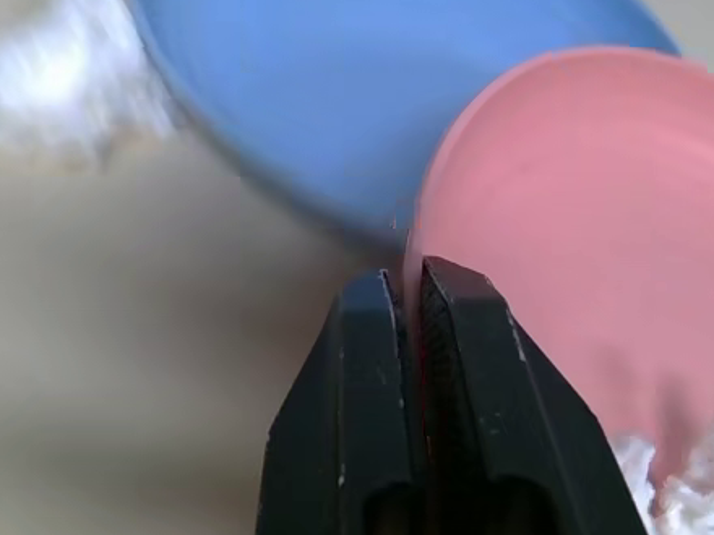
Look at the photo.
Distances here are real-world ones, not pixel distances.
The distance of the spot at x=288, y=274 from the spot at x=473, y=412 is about 11.1 centimetres.
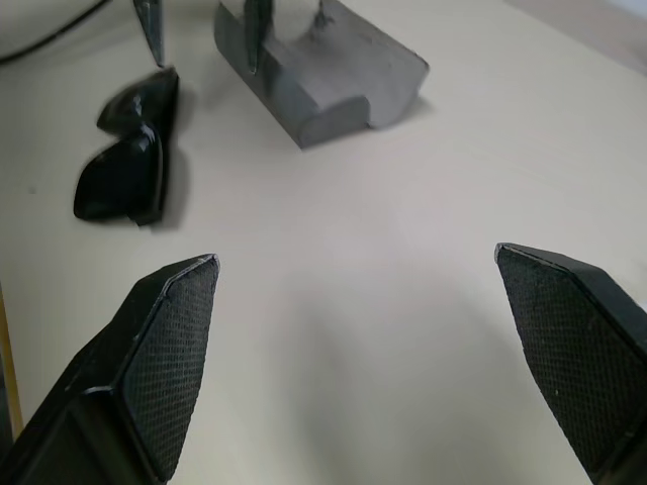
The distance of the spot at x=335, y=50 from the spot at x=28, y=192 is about 25.9 centimetres.
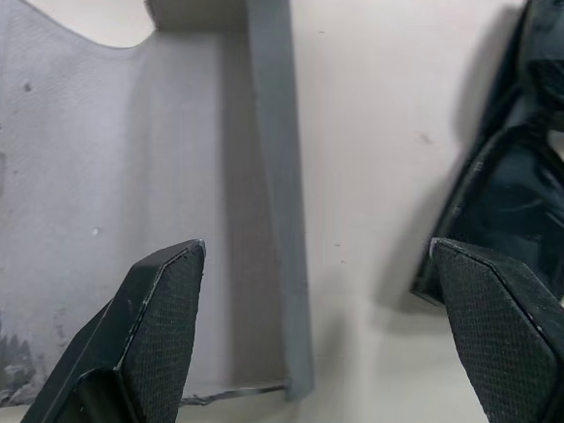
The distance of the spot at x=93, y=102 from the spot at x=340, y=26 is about 11.5 centimetres.
